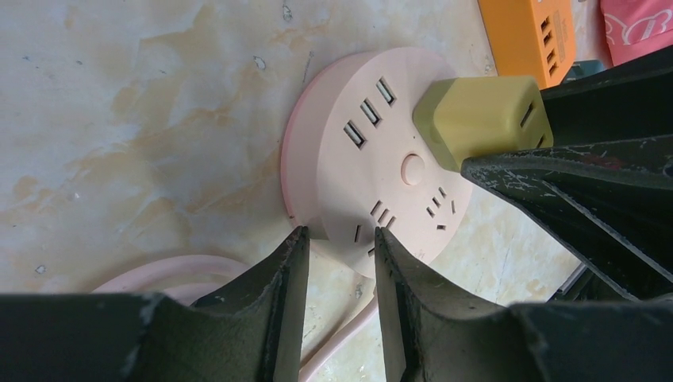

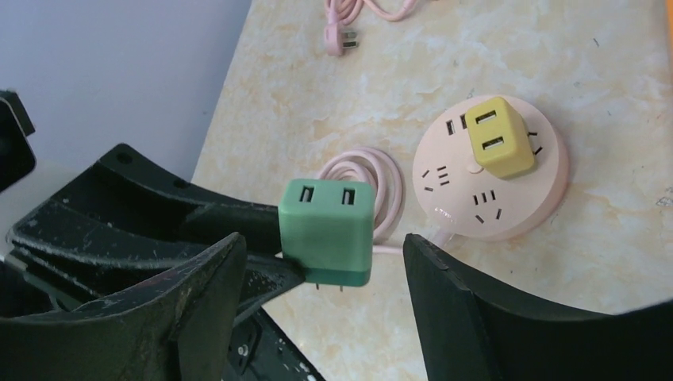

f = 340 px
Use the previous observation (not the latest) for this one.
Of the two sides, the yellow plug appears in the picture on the right.
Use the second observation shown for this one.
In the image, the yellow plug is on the right.
